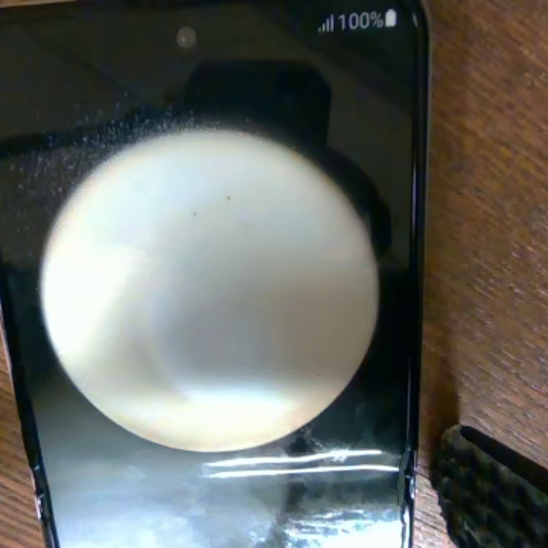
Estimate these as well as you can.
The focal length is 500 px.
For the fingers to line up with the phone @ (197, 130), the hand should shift 3 millimetres to the left.
